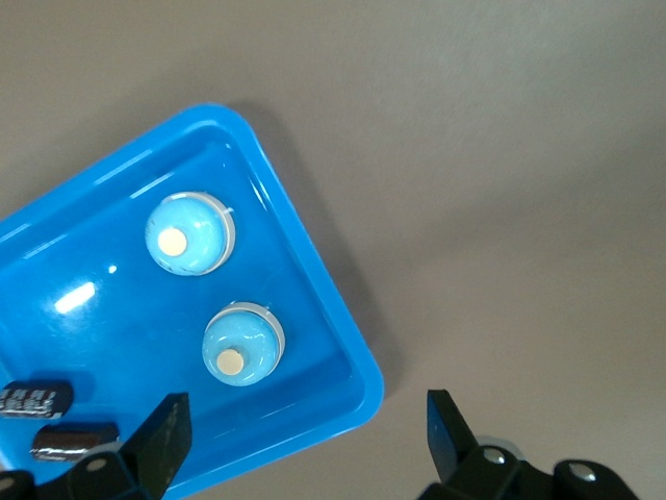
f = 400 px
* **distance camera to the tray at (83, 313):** 34.2 cm
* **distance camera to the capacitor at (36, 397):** 33.2 cm
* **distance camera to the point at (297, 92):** 29.5 cm
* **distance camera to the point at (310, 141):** 30.1 cm
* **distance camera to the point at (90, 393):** 35.7 cm
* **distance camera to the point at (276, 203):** 28.0 cm
